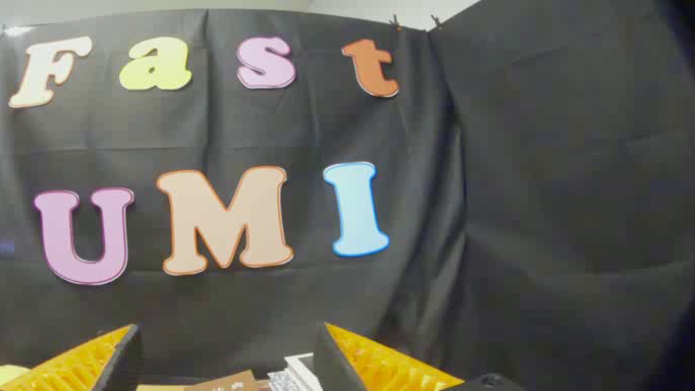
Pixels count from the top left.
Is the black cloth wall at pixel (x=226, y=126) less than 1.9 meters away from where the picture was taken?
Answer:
yes
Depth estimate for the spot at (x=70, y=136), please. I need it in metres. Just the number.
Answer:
0.738
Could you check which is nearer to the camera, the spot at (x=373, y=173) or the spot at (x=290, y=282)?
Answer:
spot at (x=290, y=282)
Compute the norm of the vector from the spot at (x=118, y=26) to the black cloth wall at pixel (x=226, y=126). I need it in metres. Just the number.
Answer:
0.667
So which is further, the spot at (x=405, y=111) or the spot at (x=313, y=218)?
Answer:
spot at (x=405, y=111)
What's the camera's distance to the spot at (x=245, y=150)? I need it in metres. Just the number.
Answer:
0.939
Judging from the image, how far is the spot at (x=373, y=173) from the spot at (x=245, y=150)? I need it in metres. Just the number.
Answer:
0.400
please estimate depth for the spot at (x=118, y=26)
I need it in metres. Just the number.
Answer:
0.877
